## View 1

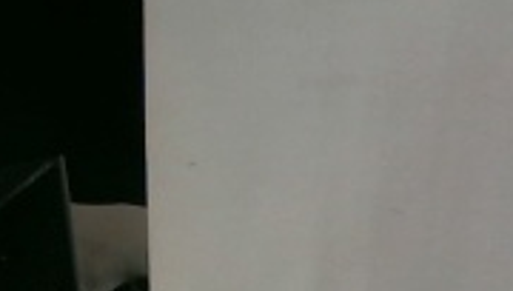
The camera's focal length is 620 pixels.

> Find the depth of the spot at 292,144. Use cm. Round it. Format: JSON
{"value_cm": 26}
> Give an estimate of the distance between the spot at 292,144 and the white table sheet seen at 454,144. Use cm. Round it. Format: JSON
{"value_cm": 7}
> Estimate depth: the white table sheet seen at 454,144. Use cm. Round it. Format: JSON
{"value_cm": 25}
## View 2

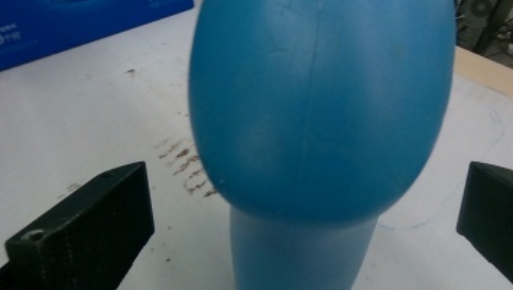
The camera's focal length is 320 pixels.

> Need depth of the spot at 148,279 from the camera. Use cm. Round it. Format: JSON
{"value_cm": 18}
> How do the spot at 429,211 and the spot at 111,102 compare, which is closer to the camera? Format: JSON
{"value": "spot at 429,211"}
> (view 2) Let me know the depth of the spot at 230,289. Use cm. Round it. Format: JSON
{"value_cm": 18}
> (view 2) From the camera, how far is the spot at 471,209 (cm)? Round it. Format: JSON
{"value_cm": 9}
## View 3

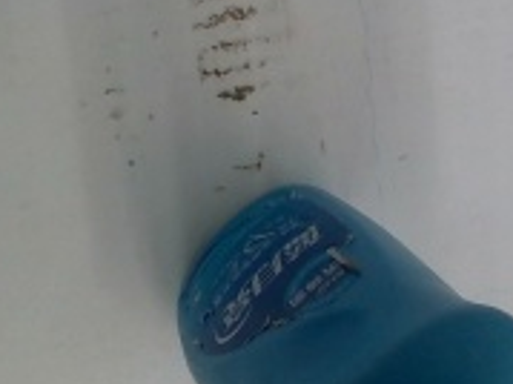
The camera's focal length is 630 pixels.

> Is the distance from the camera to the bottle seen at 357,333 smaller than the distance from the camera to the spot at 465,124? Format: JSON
{"value": true}
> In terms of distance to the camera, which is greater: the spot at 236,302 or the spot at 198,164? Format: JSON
{"value": "spot at 198,164"}
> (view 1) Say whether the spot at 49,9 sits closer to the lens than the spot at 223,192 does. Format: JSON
{"value": false}
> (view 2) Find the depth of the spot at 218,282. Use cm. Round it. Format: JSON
{"value_cm": 18}
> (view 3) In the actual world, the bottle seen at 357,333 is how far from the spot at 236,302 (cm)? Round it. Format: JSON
{"value_cm": 7}
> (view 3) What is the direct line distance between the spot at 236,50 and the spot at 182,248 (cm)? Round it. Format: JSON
{"value_cm": 9}
